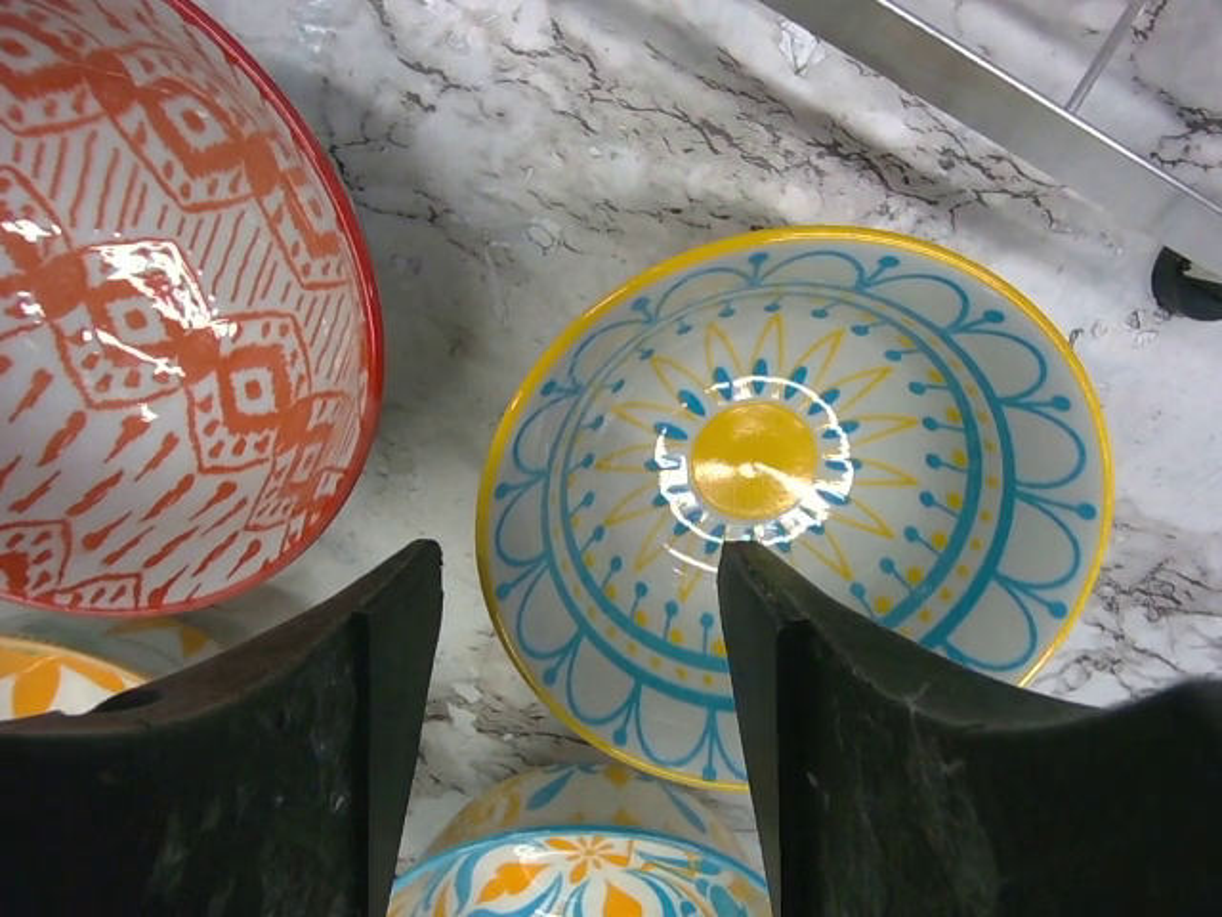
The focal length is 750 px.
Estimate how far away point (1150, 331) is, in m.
0.186
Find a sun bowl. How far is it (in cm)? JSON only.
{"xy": [837, 396], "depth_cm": 17.9}
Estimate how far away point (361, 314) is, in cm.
12.6
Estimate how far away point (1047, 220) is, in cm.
17.6
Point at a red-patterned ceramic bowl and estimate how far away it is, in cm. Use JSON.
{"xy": [193, 333], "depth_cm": 17.3}
